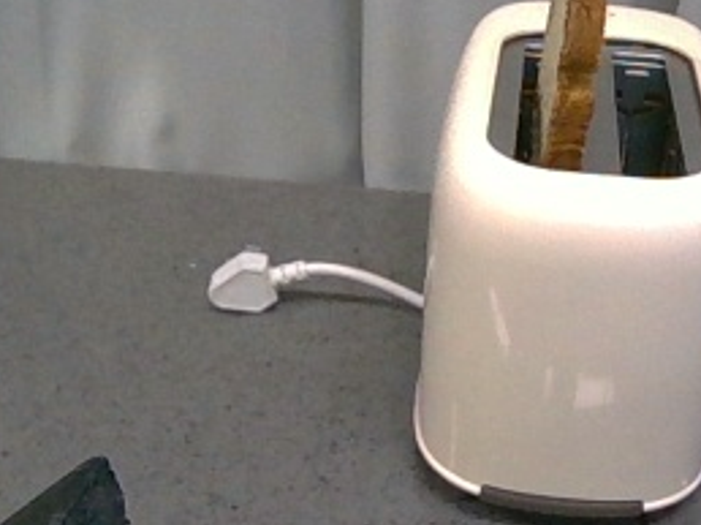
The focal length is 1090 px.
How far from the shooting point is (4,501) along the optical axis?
50.4 cm

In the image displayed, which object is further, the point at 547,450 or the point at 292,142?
the point at 292,142

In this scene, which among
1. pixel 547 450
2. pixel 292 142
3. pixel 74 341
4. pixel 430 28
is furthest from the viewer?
pixel 292 142

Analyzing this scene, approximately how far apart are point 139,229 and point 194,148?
95 mm

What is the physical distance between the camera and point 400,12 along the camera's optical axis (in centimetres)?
68.9

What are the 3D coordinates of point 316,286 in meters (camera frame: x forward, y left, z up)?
(0.643, 0.019, -0.015)

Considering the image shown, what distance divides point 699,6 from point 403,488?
1.126ft

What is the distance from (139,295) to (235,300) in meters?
0.061

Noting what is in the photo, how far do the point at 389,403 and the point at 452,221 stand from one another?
156 millimetres

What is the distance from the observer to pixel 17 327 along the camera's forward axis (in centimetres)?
62.1

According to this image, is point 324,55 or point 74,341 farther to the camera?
point 324,55

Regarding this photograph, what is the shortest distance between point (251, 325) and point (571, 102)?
10.54 inches

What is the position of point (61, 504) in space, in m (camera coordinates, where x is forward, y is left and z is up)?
(0.091, 0.024, -0.020)

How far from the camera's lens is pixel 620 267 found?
400 millimetres

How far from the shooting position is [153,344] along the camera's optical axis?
60.3 cm

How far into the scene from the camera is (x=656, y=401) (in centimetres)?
43.2

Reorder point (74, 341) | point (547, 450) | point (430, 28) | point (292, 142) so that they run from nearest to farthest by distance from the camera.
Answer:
point (547, 450) → point (74, 341) → point (430, 28) → point (292, 142)

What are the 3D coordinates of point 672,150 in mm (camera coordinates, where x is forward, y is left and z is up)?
(466, -141, 49)

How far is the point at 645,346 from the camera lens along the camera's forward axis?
0.417m

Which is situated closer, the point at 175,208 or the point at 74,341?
the point at 74,341

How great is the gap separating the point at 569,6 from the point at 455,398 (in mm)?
167

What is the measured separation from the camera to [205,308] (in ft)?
2.062

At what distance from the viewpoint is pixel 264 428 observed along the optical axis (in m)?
0.539
